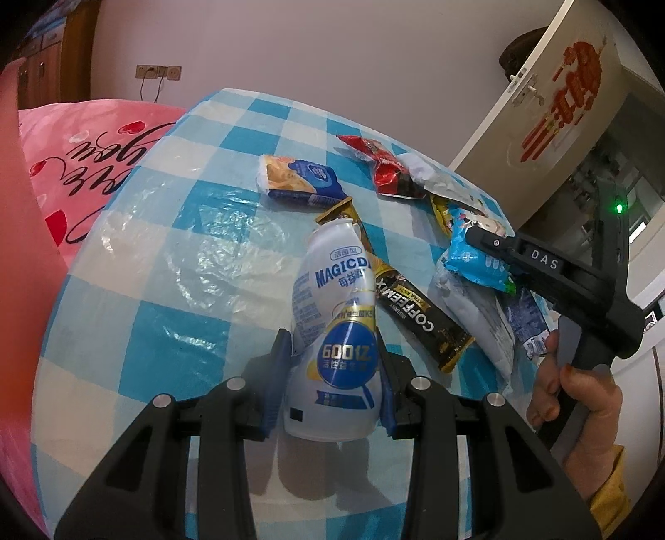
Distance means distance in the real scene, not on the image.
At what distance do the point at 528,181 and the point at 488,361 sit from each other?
5.005 ft

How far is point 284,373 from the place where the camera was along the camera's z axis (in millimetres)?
91

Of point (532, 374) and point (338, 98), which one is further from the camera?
point (338, 98)

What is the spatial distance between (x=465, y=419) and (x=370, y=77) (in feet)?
4.60

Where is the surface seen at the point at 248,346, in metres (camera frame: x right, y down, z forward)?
(-0.043, 0.041, 0.129)

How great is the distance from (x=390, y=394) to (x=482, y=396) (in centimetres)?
15.8

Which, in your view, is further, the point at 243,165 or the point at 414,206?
the point at 414,206

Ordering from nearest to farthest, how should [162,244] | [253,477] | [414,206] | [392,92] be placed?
1. [253,477]
2. [162,244]
3. [414,206]
4. [392,92]

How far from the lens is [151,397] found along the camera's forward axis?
92mm

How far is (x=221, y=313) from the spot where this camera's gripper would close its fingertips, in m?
0.06

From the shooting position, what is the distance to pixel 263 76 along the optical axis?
3.299 ft

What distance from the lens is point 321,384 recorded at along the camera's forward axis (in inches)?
3.03

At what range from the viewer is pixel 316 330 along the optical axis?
99mm

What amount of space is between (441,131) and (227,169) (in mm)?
1445

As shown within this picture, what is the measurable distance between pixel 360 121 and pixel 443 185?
48.25 inches

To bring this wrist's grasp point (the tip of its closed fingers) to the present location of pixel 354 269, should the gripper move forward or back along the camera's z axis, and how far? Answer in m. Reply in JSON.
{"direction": "back", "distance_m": 0.037}

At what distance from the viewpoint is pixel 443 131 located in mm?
1208

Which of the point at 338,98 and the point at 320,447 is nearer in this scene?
the point at 320,447

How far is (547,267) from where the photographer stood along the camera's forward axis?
0.12 metres

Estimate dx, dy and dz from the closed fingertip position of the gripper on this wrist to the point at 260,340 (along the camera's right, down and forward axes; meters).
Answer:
(-0.037, 0.003, 0.004)

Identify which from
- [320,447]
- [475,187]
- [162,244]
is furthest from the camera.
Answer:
[475,187]

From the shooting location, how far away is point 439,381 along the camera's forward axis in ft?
0.53

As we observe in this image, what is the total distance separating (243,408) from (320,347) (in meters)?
0.03

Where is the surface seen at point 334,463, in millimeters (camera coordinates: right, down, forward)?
(3, 104, 109)

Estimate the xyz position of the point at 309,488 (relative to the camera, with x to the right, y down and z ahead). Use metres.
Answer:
(-0.010, 0.113, 0.096)

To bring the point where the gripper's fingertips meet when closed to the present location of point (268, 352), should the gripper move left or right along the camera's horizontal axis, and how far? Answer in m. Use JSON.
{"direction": "left", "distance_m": 0.033}

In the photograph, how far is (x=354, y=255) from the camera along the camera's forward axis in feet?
0.32
